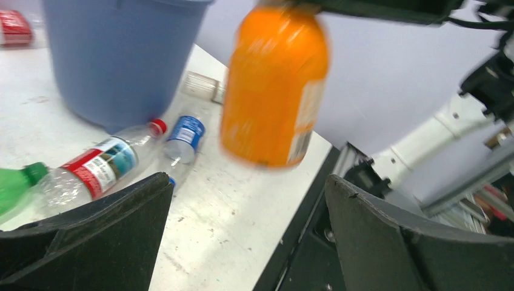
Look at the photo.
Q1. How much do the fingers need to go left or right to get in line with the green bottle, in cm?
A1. That's 29.5 cm left.

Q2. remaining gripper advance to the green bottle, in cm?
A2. 9.1 cm in the pointing direction.

